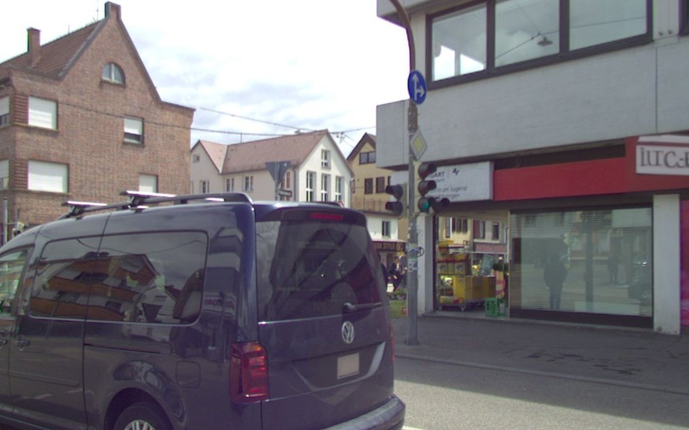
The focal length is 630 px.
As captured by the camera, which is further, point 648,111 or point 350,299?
point 648,111

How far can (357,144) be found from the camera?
59101 millimetres

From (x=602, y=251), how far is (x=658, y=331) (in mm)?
1807

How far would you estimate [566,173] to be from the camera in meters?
13.1

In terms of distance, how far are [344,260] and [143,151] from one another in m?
32.3

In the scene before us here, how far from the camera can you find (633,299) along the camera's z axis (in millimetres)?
14616

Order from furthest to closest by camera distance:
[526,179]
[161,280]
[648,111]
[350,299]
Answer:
[526,179]
[648,111]
[161,280]
[350,299]

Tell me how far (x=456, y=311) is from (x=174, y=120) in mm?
33756

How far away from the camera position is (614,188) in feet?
41.3

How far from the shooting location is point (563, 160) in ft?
44.3

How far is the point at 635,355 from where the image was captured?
394 inches

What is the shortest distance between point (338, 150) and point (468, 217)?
2936 cm

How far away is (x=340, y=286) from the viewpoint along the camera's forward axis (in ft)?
9.60

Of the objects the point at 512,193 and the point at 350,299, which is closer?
the point at 350,299

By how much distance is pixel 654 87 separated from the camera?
11938 millimetres

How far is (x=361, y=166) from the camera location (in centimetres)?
5902

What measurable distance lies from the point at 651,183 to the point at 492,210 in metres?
3.34

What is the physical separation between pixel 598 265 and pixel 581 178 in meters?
1.80

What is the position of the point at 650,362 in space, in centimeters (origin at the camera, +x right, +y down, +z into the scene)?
(417, 200, 919)

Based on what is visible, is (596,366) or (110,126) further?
(110,126)

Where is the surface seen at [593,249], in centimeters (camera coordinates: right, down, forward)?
(495, 71, 1342)

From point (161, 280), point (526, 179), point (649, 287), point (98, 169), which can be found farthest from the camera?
point (98, 169)

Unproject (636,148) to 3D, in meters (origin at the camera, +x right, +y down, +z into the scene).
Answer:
(5.38, -1.19, 12.63)
